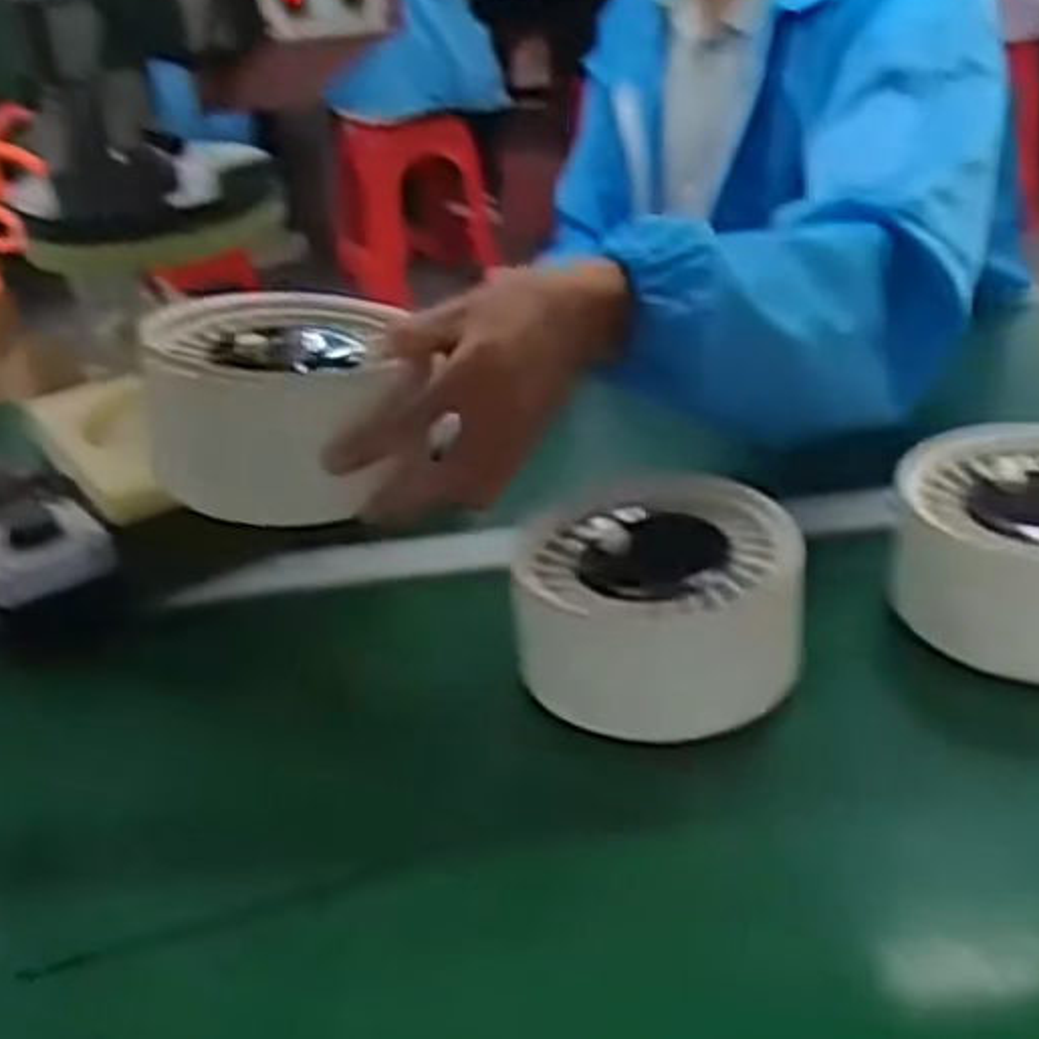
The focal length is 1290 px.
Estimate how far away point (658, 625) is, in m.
0.61
